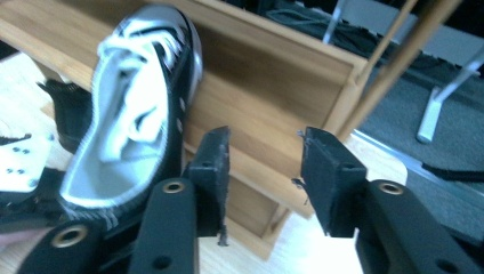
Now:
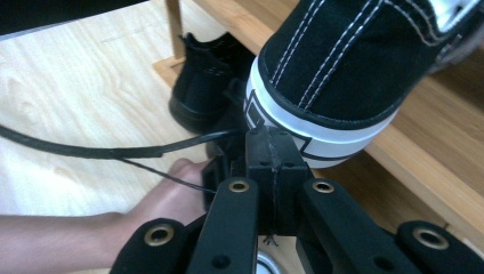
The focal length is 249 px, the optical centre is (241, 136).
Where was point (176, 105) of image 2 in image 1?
[62, 138]
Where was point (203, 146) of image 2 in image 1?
hidden
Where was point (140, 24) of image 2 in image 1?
[21, 75]
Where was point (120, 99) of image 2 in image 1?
hidden
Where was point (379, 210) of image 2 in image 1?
hidden
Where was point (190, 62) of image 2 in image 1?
[56, 102]
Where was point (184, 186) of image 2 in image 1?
hidden
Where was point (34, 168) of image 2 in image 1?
out of view
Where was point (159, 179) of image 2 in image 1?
hidden
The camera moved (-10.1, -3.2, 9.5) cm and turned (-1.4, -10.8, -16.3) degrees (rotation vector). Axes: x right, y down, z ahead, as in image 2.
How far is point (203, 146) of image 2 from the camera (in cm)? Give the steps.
Same point in image 1: hidden, so can't triangulate
Depth by eye ≈ 33.9 cm
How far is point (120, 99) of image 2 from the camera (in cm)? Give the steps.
Same point in image 1: hidden, so can't triangulate
Depth by eye ≈ 36.8 cm
